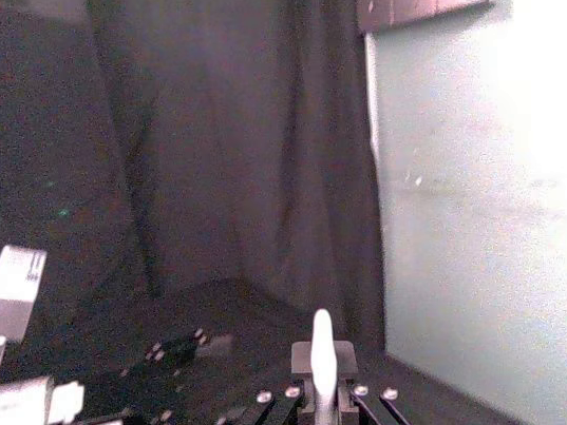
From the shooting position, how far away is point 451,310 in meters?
0.81

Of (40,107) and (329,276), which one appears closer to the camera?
(40,107)

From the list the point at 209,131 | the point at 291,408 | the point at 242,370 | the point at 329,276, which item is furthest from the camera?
the point at 329,276

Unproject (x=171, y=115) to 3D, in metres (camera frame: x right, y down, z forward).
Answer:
(-0.194, -0.169, 0.721)

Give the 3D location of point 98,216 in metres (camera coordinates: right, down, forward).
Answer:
(-0.307, 0.007, 0.698)

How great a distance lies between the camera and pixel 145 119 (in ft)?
2.31

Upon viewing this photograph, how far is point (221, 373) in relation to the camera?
57.4 centimetres

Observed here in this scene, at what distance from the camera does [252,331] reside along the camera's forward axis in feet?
2.12

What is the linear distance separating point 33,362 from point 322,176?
588 mm

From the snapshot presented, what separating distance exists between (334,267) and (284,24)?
50.5cm

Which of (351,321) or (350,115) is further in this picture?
(351,321)

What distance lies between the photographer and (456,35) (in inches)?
26.13

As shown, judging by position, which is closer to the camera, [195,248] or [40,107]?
[40,107]

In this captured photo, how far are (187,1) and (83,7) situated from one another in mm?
162

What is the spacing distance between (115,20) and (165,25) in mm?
77

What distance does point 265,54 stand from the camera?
0.75 meters

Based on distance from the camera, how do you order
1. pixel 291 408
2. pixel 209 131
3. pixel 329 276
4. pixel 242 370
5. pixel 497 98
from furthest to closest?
pixel 329 276
pixel 209 131
pixel 497 98
pixel 242 370
pixel 291 408

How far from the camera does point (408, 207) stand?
0.83 m

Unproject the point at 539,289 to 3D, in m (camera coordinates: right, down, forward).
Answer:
(0.419, 0.127, 0.671)

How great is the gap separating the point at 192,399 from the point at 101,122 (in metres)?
0.44

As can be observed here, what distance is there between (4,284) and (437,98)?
0.69 metres

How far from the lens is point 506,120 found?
640 mm

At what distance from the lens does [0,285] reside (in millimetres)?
236
